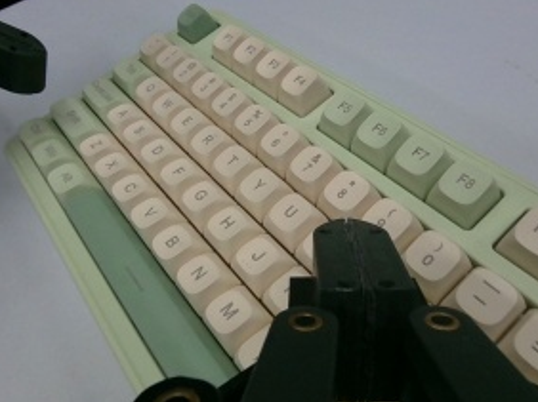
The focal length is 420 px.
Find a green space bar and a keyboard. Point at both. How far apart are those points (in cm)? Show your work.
Green space bar: pixel (187, 355), depth ≈ 12.7 cm
Keyboard: pixel (216, 147), depth ≈ 17.4 cm
Difference across the image ≈ 7.3 cm
Depth difference = 17.4 - 12.7 = 4.7 cm
Distance = sqrt(difference across the image^2 + depth difference^2) = sqrt(7.3^2 + 4.7^2) = 8.7 cm
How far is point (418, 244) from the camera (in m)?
0.128
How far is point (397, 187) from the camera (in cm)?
14.9
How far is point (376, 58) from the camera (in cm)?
24.2
